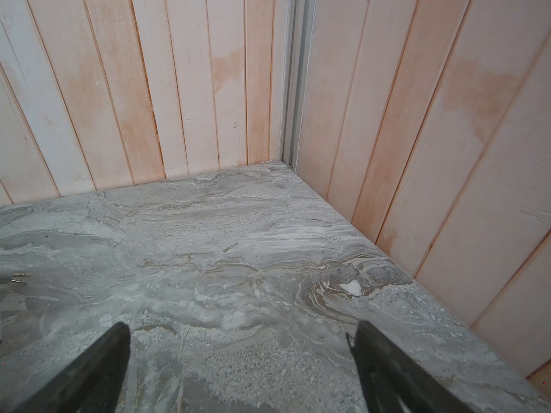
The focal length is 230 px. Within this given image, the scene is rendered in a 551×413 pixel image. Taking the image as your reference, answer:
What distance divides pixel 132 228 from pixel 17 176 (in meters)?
0.270

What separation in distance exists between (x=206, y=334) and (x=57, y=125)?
1.379 ft

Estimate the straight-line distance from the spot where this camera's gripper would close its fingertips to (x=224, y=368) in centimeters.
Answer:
12.4

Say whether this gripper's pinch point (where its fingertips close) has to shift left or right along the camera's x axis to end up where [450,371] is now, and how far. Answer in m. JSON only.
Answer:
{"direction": "right", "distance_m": 0.152}

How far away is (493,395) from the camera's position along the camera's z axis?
202 millimetres

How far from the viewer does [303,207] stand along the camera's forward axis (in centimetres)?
38.2

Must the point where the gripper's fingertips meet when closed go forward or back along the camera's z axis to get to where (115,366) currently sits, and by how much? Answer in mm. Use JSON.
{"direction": "back", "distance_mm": 20}

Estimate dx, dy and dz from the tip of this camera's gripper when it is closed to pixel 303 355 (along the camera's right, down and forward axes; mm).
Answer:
(38, 69, 110)

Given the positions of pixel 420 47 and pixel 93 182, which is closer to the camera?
pixel 420 47

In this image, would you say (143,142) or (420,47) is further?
(143,142)

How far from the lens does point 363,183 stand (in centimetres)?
39.8

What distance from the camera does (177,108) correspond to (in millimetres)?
421

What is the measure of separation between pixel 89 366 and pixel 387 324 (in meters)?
0.241

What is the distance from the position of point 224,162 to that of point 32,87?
346 millimetres

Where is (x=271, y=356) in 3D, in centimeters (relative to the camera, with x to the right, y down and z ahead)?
(-0.5, 11.9, 20.0)

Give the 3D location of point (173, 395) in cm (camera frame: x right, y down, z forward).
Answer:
(-7.8, 13.5, 16.8)

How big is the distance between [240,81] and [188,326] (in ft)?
1.364

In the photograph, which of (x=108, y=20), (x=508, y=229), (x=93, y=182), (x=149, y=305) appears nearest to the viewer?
(x=149, y=305)

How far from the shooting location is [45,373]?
0.164 meters

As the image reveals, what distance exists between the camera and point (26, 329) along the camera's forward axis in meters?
0.186

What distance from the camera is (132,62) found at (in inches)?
14.07

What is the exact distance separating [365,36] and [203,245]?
352mm

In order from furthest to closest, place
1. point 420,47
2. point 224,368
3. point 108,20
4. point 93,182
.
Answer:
point 93,182 → point 108,20 → point 420,47 → point 224,368

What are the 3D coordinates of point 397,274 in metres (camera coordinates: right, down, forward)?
(0.133, 0.072, 0.286)

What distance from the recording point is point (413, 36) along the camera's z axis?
0.292 meters

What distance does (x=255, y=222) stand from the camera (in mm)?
341
